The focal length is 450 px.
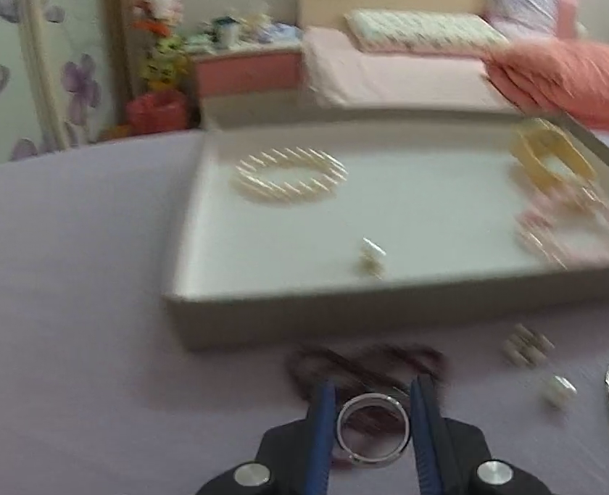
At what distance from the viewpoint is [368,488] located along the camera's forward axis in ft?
0.492

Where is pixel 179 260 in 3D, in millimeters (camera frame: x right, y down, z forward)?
(-64, 6, 221)

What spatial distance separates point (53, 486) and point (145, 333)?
0.301ft

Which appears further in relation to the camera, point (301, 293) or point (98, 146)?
point (98, 146)

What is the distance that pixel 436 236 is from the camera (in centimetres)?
26.6

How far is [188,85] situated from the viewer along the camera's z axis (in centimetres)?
192.6

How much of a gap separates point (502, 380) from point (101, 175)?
33.9cm

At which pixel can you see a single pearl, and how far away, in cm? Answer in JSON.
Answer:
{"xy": [560, 389], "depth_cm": 16.7}

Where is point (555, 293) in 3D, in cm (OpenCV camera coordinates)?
(12.9, 2.3, 20.3)

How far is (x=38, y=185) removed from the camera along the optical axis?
1.158 feet

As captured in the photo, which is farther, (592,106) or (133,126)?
(133,126)

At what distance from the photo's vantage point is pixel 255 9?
1.942 metres

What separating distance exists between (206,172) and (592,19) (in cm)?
275.1

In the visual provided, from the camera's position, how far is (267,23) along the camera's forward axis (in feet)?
6.183

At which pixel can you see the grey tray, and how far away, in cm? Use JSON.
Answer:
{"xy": [433, 309], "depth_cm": 20.0}

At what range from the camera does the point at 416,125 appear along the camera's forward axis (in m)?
0.362

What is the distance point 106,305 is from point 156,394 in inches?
2.82

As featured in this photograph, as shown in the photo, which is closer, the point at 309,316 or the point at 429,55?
the point at 309,316

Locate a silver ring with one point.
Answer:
(373,440)

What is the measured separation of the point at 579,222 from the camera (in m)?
0.274
